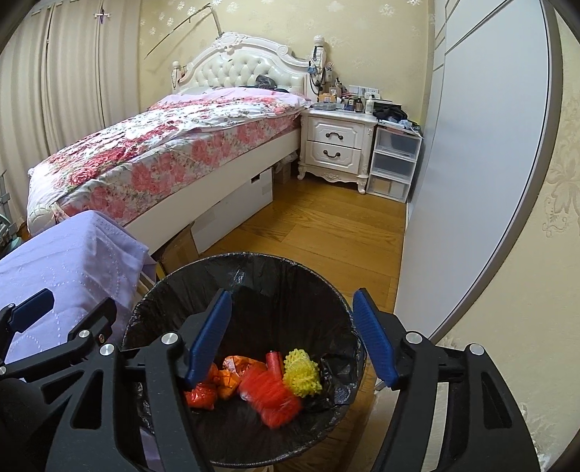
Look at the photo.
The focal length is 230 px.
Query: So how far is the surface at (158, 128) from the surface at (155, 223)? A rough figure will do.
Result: 38 cm
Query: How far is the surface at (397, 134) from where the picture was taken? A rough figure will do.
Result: 133 cm
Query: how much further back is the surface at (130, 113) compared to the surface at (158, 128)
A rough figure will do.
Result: 146 cm
